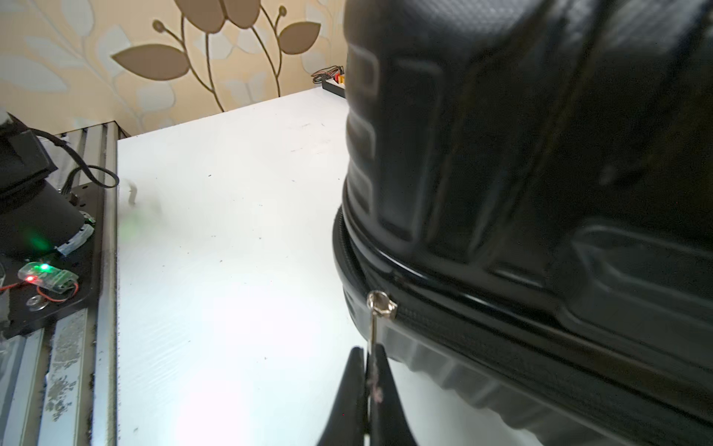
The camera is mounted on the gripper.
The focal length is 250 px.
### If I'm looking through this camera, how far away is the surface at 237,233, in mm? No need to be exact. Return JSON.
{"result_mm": 298}

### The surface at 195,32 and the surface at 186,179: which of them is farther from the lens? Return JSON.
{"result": "surface at 195,32"}

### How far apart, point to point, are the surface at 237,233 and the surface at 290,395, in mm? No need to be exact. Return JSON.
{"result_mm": 180}

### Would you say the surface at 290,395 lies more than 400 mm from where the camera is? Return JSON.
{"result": false}

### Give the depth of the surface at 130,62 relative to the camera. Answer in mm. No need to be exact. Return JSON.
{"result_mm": 465}

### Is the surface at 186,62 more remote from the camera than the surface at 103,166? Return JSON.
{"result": true}

